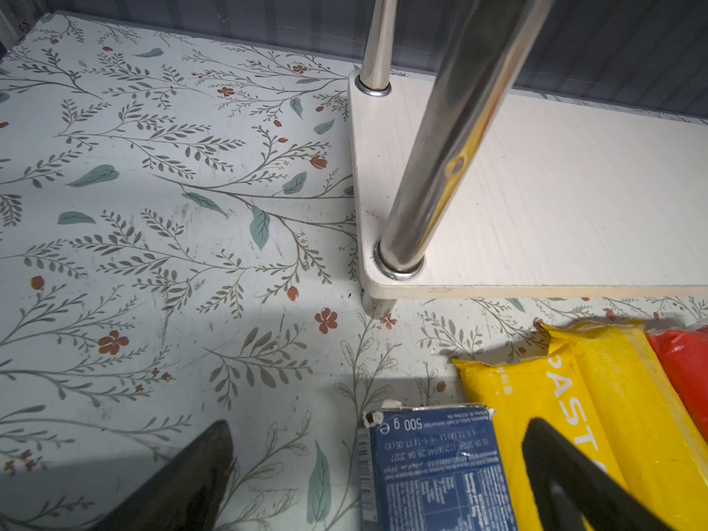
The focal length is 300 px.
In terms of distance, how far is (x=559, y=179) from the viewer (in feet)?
0.742

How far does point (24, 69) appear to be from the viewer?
0.957 ft

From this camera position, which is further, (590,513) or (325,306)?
(325,306)

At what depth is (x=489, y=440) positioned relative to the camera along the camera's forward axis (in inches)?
6.19

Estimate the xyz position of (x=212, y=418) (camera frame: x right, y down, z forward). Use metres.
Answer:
(-0.081, 0.082, 0.178)

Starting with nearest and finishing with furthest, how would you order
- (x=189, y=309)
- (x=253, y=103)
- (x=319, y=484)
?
(x=319, y=484) → (x=189, y=309) → (x=253, y=103)

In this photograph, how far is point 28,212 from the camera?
22.6 centimetres

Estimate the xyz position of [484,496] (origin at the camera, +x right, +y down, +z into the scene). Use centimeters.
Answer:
(6.6, 10.8, 14.4)

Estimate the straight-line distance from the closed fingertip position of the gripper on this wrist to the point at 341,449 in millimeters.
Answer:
99

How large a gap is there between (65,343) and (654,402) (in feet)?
1.218

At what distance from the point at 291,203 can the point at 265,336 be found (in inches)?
4.33

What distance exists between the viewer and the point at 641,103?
49.6 centimetres

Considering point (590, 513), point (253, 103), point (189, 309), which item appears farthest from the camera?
point (253, 103)

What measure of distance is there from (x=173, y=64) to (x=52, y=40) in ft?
0.355

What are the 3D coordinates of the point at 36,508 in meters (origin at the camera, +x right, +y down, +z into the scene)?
(-0.150, 0.108, 0.153)

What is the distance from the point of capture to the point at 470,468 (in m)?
0.150

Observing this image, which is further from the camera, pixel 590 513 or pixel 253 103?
pixel 253 103

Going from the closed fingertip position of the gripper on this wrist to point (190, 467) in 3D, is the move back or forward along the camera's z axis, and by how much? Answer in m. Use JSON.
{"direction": "back", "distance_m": 0.017}

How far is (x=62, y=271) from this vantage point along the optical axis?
8.23 inches

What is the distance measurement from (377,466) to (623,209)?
25.2cm

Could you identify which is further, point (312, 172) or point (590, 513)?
point (312, 172)

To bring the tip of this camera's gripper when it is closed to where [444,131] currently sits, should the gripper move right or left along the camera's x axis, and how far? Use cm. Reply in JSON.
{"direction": "right", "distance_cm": 2.3}

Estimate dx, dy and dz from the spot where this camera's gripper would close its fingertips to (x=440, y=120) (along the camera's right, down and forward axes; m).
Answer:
(0.021, -0.095, 0.001)

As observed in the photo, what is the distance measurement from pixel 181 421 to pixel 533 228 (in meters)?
0.246

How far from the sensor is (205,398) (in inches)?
7.19

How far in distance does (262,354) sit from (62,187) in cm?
19.5

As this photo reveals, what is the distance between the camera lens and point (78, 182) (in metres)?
0.243
